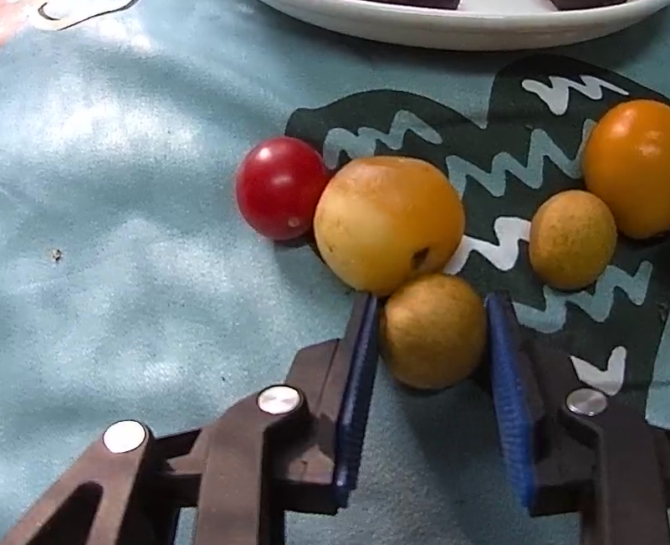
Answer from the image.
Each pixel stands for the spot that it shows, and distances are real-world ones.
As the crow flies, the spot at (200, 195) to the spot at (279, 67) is 6 centimeters.
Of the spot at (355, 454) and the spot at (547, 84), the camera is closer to the spot at (355, 454).
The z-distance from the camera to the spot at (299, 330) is 14 centimeters.
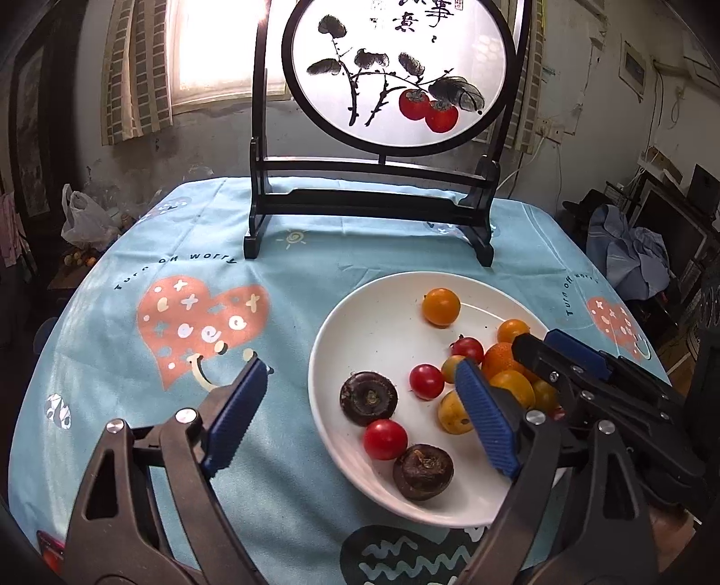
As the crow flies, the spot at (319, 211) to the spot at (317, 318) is 18 centimeters.
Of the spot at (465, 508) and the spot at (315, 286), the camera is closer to the spot at (465, 508).
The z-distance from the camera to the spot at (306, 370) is 23 centimeters.
